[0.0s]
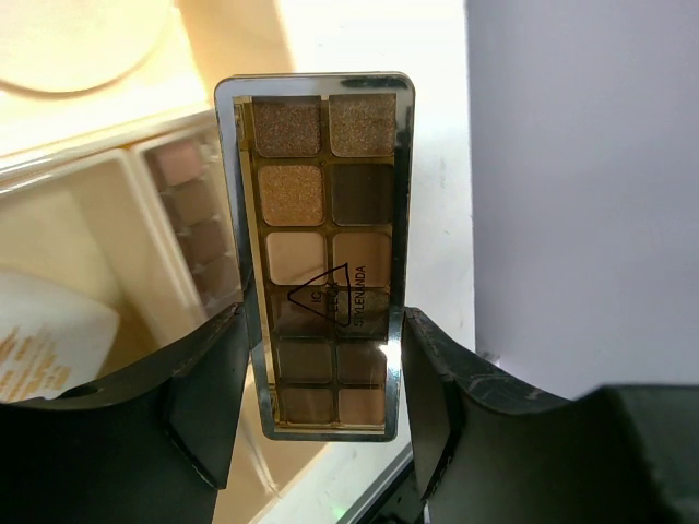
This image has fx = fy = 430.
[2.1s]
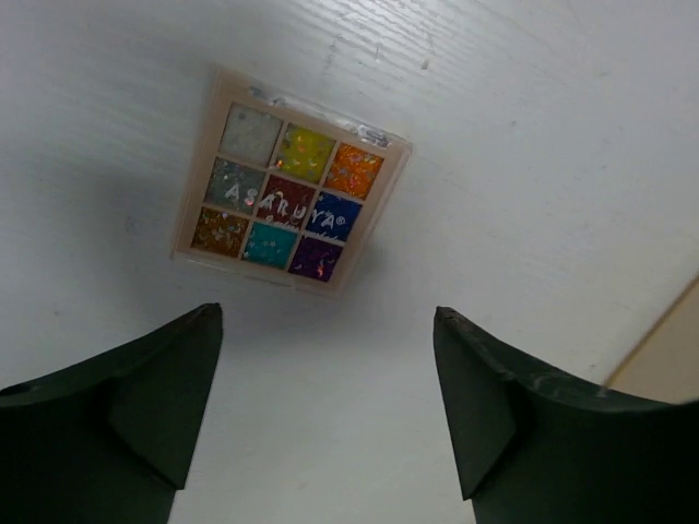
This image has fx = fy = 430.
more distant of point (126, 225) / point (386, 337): Point (386, 337)
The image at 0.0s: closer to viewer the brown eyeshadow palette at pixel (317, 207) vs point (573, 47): The brown eyeshadow palette at pixel (317, 207)
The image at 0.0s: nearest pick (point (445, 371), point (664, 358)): Point (445, 371)
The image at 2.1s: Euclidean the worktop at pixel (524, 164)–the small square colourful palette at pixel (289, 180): 9.6 cm
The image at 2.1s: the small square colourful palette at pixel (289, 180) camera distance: 15.5 cm
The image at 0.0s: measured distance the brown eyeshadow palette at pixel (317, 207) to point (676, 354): 47.2 cm
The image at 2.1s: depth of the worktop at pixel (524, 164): 17.4 cm
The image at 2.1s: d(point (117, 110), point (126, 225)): 4.1 cm
